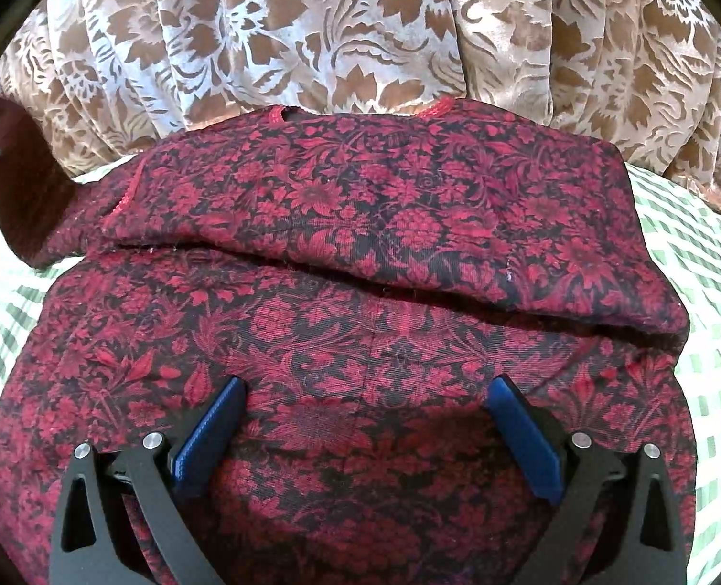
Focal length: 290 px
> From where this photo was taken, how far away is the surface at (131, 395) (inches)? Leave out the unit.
3.7
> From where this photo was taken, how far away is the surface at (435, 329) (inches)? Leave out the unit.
4.3
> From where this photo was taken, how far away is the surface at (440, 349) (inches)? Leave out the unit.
4.2
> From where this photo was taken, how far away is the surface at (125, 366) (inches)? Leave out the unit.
4.1
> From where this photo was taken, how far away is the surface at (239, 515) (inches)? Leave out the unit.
2.9
